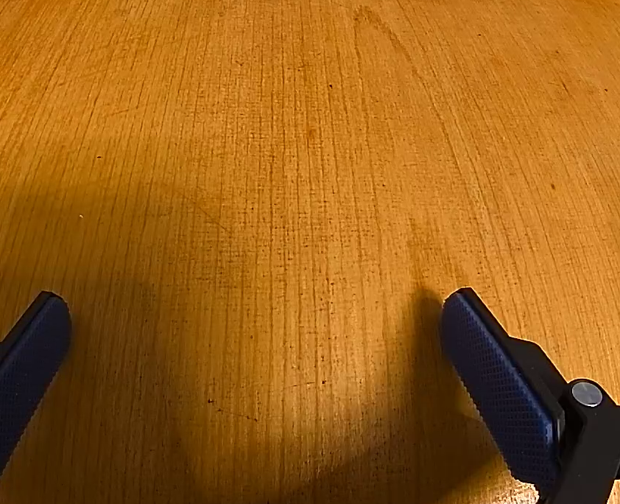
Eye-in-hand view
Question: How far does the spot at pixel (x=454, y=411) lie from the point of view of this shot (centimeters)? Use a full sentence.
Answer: The spot at pixel (x=454, y=411) sits 10.4 cm from the camera.

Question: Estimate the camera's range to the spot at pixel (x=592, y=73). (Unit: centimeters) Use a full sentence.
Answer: As far as I can tell, the spot at pixel (x=592, y=73) is 17.5 cm from the camera.

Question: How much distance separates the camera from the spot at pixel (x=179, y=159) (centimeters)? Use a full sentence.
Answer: Looking through the camera, the spot at pixel (x=179, y=159) is about 12.8 cm away.

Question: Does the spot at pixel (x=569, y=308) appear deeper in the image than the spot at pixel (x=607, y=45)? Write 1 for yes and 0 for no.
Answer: 0

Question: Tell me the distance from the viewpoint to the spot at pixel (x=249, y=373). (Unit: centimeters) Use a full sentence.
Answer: Relative to the camera, the spot at pixel (x=249, y=373) sits at a depth of 10.3 cm.

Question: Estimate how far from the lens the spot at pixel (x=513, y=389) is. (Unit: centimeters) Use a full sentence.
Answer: The range from the camera to the spot at pixel (x=513, y=389) is 7.9 cm.

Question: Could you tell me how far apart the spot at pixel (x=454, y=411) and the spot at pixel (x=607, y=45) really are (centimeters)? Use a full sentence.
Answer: The distance separating the spot at pixel (x=454, y=411) and the spot at pixel (x=607, y=45) is roughly 21.4 cm.

